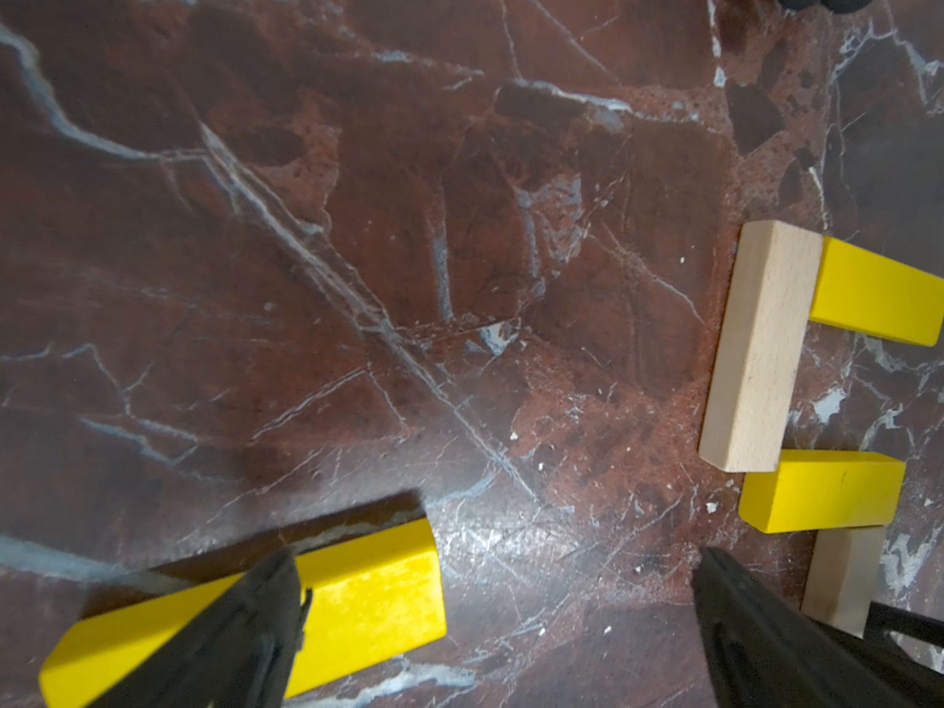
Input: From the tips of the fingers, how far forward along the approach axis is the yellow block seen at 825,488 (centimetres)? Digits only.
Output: 7.1
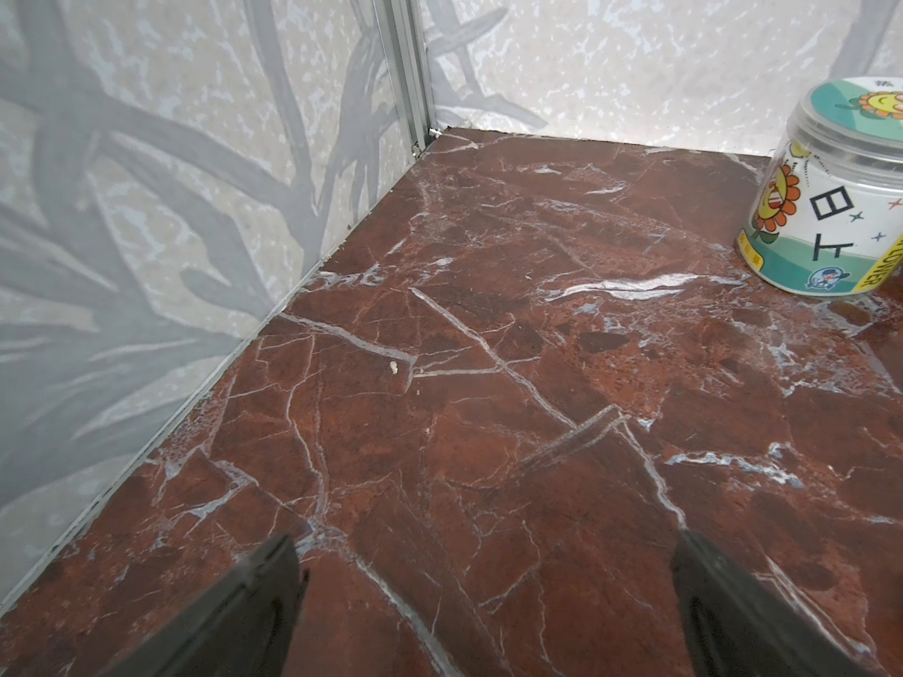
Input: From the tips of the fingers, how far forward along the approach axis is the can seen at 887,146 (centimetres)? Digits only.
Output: 12.5
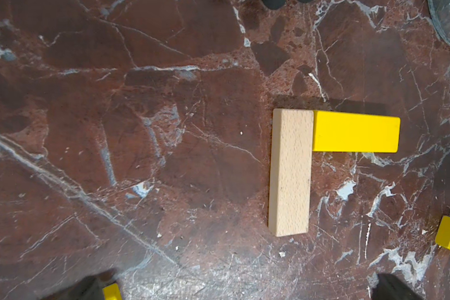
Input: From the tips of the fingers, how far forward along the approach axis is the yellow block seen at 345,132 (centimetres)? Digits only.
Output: 13.8
